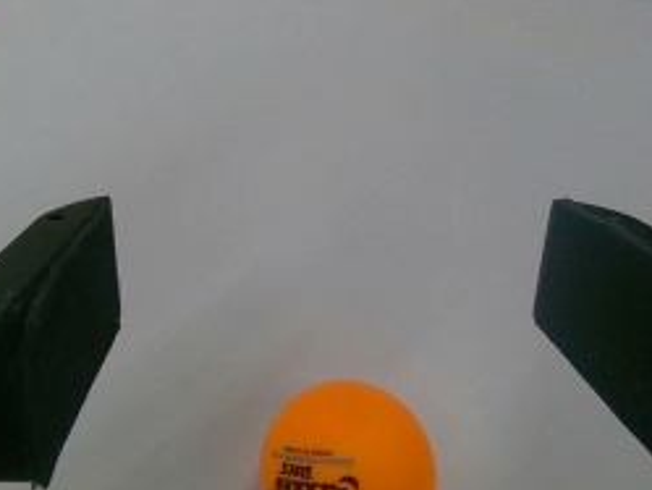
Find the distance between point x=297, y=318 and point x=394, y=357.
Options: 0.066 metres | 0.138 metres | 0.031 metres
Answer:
0.031 metres
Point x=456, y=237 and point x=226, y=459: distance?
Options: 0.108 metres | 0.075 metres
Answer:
0.108 metres
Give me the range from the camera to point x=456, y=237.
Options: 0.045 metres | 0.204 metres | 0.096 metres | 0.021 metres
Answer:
0.204 metres
